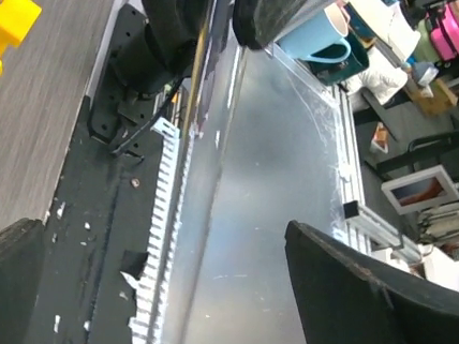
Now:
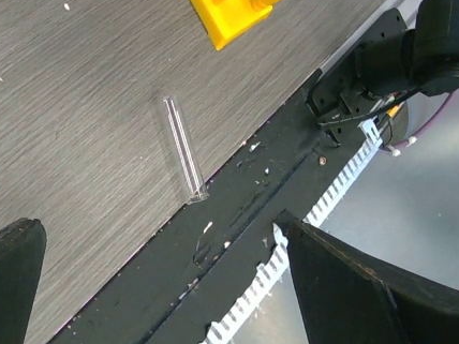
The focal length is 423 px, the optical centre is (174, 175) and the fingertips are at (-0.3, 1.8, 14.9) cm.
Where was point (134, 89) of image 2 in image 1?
out of view
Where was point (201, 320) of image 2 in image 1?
out of view
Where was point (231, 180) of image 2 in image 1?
[55, 260]
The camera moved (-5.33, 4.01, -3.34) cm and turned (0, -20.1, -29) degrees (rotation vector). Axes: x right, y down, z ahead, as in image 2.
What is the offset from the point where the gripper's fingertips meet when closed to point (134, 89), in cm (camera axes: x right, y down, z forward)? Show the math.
Match in image 1: out of view, so can't triangulate
Depth by eye ≈ 35.9 cm
Right of the camera = (x − centre x) × depth / focal length = (134 − 174) × 35.9 / 423 = -3.4 cm
Down from the camera = (y − centre y) × depth / focal length = (89 − 175) × 35.9 / 423 = -7.3 cm
Offset = (right, down, depth) − fingertips = (-3.4, -7.3, 35.9) − (-0.3, 1.8, 14.9) = (-3.1, -9.1, 21.0) cm
Between the fingers? no
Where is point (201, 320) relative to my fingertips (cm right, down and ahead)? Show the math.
Match in image 1: out of view, so can't triangulate
Depth by eye ≈ 38.0 cm
Right of the camera = (x − centre x) × depth / focal length = (201 − 174) × 38.0 / 423 = 2.4 cm
Down from the camera = (y − centre y) × depth / focal length = (320 − 175) × 38.0 / 423 = 13.0 cm
Offset = (right, down, depth) − fingertips = (2.4, 13.0, 38.0) − (-0.3, 1.8, 14.9) = (2.7, 11.2, 23.1) cm
Between the fingers? no
